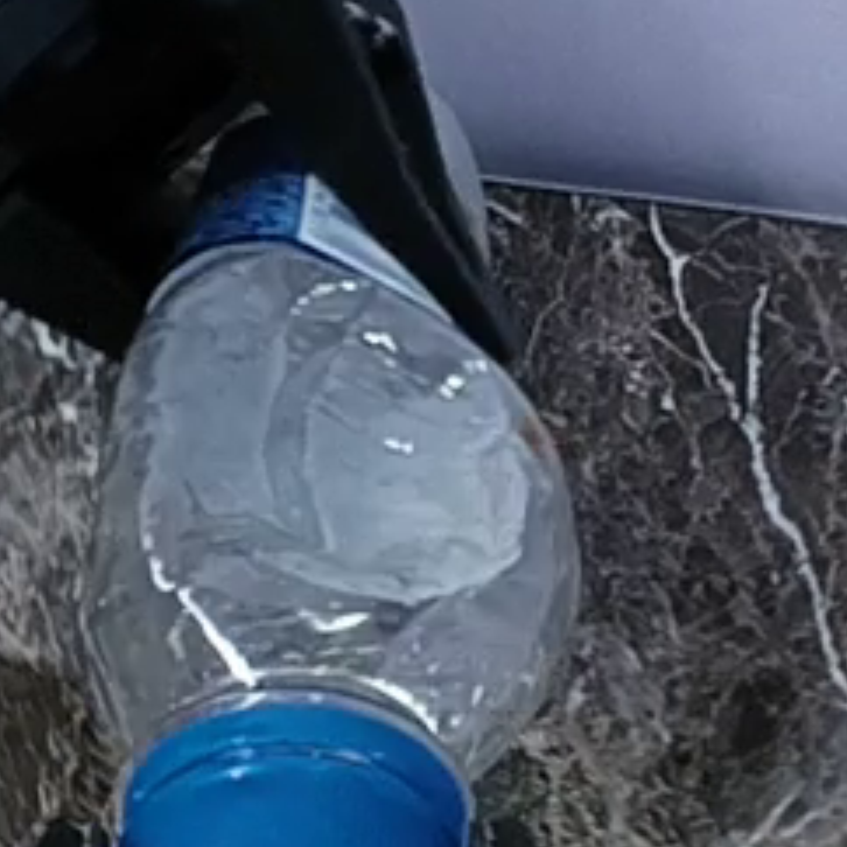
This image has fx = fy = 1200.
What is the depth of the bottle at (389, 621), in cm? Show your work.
True size ≈ 5.4 cm
Endpoints: (91, 566), (563, 654)
Size in pixels = sqrt((563 - 91)^2 + (654 - 566)^2) = 480 px
Distance = focal length * true size / size in pixels = 1200 * 5.4 / 480 = 13.5 cm
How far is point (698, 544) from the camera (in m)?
0.45
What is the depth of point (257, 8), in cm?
17.7
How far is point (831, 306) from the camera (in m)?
0.54
